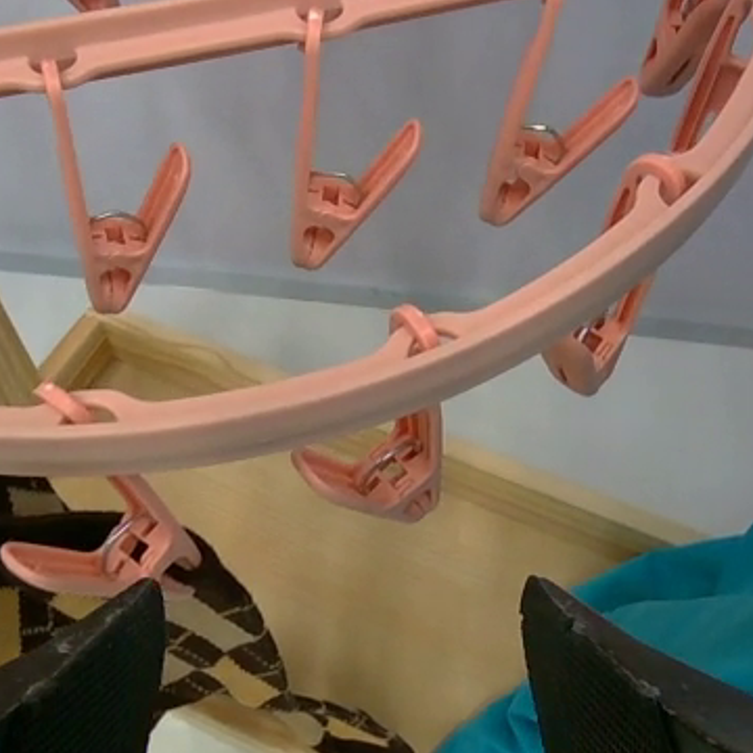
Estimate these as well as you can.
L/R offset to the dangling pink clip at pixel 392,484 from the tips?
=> right by 1.2 centimetres
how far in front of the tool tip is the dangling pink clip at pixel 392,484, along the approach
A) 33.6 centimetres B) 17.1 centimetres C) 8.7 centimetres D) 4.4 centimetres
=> D
